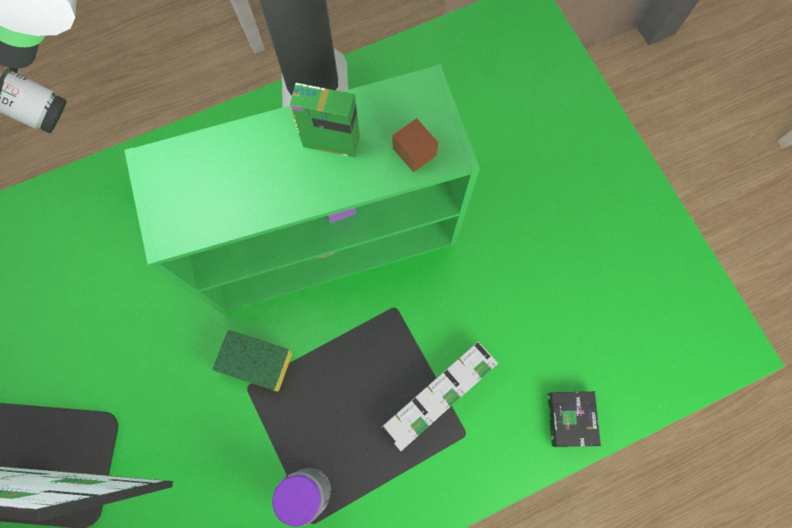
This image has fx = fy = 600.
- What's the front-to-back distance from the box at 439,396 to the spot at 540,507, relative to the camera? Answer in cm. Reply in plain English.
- The gap is 82.0 centimetres.
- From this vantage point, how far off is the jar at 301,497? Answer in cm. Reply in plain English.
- It's about 79.2 centimetres away.
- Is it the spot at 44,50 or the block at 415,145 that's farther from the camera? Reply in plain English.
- The spot at 44,50, by depth.
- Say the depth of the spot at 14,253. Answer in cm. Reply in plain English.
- Somewhere near 101.1 centimetres.
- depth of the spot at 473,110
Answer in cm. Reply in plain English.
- It's roughly 108.3 centimetres from the lens.
